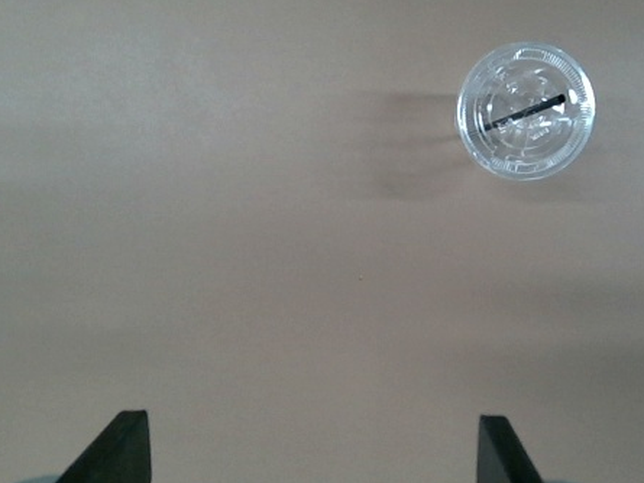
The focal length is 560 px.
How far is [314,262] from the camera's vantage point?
0.566 metres

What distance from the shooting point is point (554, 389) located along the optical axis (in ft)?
1.830

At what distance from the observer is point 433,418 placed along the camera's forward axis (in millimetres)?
576

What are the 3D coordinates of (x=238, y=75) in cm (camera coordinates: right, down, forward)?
(-8.2, -16.2, 54.9)

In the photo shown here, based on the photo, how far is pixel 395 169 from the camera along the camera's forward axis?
54.5 cm

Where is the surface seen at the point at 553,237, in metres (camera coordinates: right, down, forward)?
(0.228, -0.004, 0.537)

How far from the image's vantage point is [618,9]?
50.1 cm

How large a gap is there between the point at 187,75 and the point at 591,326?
1.548 feet

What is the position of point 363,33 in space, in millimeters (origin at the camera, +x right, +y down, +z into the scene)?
(41, -200, 530)

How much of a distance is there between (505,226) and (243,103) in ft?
0.933

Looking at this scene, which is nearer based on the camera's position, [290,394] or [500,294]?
[500,294]

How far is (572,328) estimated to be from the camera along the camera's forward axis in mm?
548

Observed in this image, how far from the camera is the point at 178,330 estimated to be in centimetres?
59.2

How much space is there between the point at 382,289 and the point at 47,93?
1.281 ft

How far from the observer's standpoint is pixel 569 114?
1.284 feet

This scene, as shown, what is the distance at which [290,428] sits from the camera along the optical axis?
0.594 metres

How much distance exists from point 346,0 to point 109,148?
0.277m

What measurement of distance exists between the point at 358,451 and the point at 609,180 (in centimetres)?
37.5

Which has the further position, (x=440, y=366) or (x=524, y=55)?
(x=440, y=366)

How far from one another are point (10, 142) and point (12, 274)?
5.37 inches

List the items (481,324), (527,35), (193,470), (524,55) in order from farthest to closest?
(193,470), (481,324), (527,35), (524,55)

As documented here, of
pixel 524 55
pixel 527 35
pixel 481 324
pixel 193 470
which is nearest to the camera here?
pixel 524 55

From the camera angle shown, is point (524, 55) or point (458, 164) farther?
point (458, 164)
